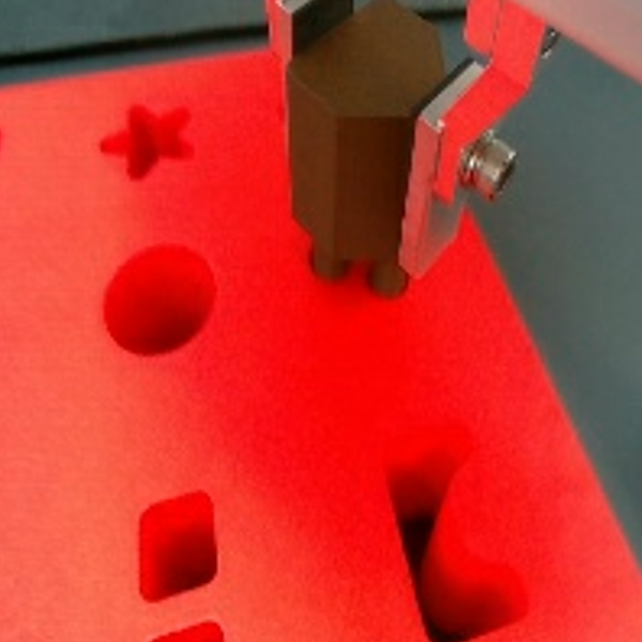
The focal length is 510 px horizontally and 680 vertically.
How far from the camera would you say the point at (481, 345) is? Measure in millimeters. Number only. Answer: 155
How far away from the viewer does the point at (286, 478) sit? Measure in millimeters. Number only. Answer: 135
Which is closest to the camera between the point at (235, 102) and the point at (299, 115)? Answer: point at (299, 115)
what is distance between the point at (235, 102) and the point at (241, 393)
Measure in millimeters. Number only. Answer: 109
Which is nearest the camera out of the point at (241, 393) and the point at (497, 105)? Answer: point at (497, 105)
How far is the point at (11, 345) from me, looking through this camera? Measure in millimeters. Number only. Answer: 156
